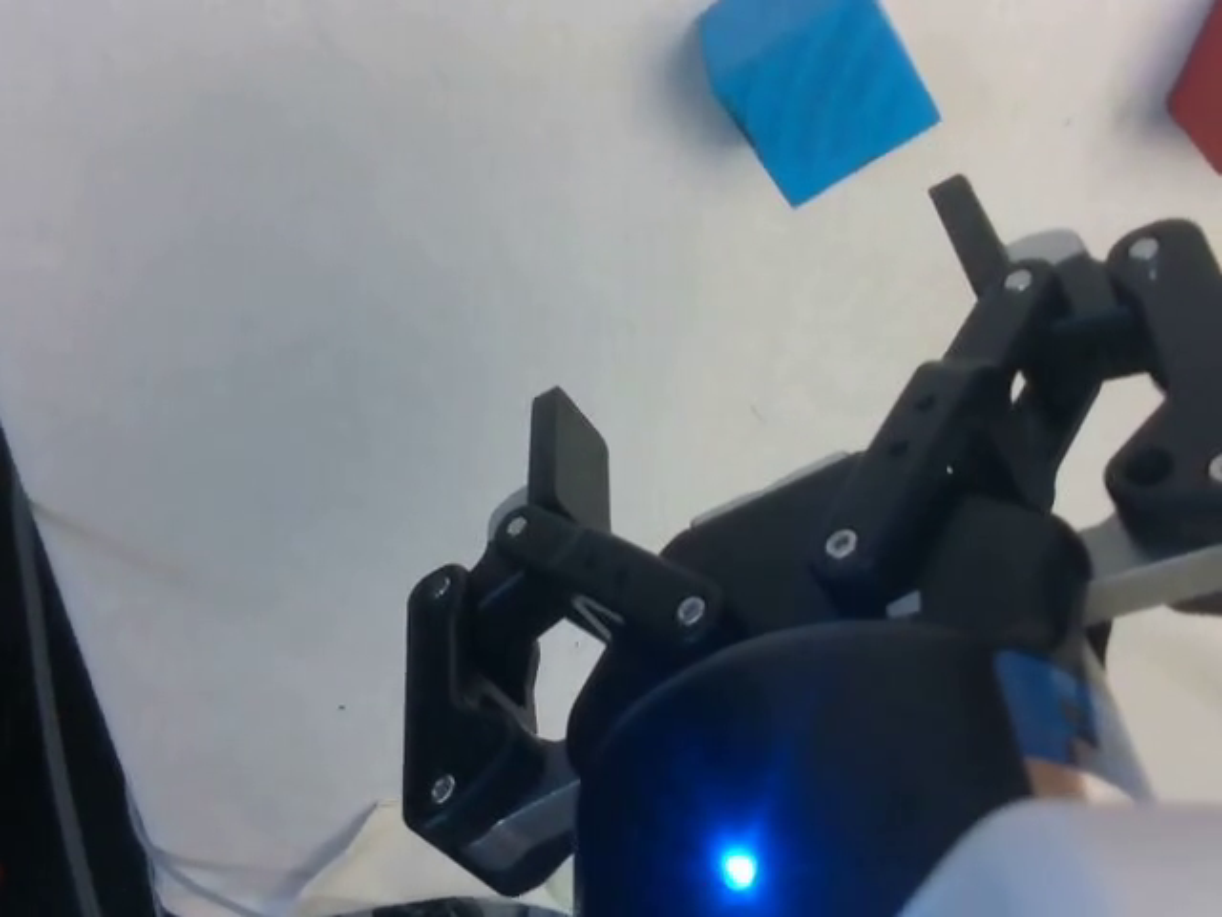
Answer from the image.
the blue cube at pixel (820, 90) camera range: 32.9 cm
